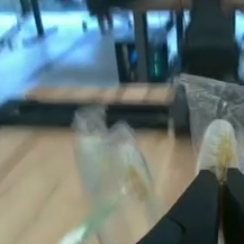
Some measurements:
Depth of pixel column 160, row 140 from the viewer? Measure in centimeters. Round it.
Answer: 57 centimeters
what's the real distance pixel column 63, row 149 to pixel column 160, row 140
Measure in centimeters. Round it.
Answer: 15 centimeters
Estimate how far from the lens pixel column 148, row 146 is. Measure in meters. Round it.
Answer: 0.55 meters
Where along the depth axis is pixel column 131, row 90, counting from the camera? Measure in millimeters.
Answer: 750 millimeters
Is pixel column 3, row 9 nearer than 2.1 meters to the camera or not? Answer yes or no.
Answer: No
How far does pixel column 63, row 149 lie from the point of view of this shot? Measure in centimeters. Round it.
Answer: 58 centimeters
